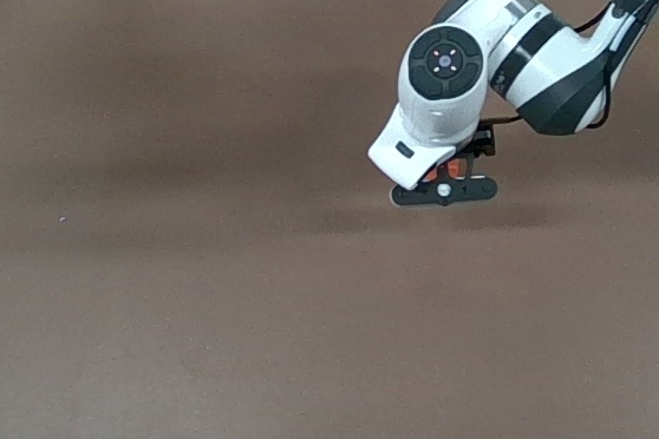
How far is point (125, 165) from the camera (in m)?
1.142
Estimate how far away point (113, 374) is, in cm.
103.4
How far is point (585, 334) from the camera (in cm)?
103.6
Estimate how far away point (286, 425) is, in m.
1.011
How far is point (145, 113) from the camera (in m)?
1.165
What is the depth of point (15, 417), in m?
1.016
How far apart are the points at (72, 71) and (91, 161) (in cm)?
15.5
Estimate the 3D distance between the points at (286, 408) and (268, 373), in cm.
5.2
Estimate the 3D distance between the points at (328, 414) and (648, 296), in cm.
45.6
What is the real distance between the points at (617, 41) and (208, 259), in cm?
64.8
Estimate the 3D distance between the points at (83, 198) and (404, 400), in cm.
54.1
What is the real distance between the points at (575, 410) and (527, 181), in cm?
31.6
